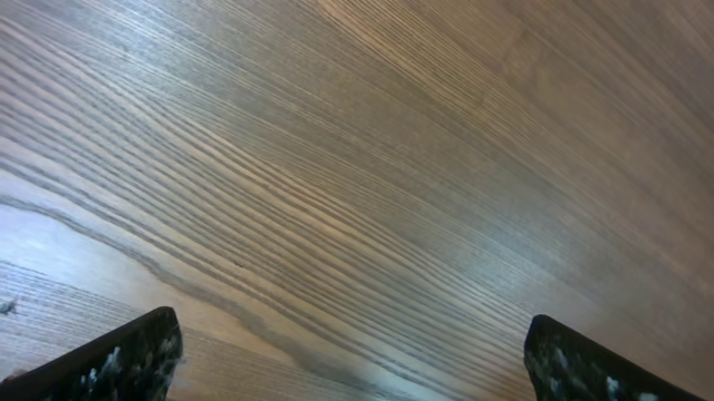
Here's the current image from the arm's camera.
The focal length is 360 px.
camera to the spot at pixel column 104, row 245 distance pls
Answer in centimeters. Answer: 26.7 cm.
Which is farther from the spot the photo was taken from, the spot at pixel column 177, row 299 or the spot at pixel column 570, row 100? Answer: The spot at pixel column 570, row 100.
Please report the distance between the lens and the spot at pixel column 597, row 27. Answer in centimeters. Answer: 34.5 cm.
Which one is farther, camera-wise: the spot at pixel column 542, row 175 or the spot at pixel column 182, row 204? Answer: The spot at pixel column 542, row 175.
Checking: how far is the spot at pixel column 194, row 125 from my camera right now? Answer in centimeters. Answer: 26.9 cm.
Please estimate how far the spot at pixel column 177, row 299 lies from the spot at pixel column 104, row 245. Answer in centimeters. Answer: 6.7 cm.
